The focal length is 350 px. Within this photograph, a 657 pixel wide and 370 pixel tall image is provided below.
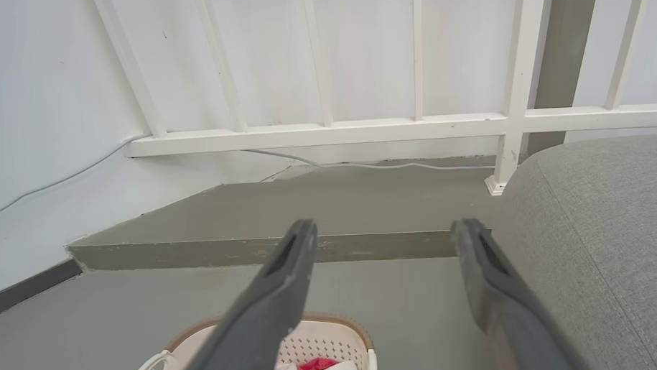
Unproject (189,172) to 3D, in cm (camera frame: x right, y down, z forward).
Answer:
(-36.6, -3.1, 98.8)

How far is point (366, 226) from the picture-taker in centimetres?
76.3

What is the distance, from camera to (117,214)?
920mm

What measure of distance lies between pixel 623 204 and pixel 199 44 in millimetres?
900

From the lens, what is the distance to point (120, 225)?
0.93 meters

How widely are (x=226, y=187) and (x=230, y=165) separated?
6.8cm

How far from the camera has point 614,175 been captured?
0.34 metres

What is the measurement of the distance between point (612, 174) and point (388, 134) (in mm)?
464

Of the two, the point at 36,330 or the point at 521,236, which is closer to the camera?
the point at 521,236

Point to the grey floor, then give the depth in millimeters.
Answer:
(410, 325), 609 millimeters

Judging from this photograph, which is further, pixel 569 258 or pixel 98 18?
pixel 98 18

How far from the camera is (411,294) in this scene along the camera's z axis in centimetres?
66.7

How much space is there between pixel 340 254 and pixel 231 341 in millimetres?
719

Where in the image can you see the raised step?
[288,212]

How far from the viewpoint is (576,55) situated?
2.677 feet

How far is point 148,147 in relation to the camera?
86.7 centimetres

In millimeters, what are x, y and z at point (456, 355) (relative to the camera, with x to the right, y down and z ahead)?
(208, 280, 540)

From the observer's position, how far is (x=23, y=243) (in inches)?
32.48

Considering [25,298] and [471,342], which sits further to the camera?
[25,298]

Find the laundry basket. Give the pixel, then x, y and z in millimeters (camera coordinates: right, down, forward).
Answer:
(337, 345), at (14, 237, 509)
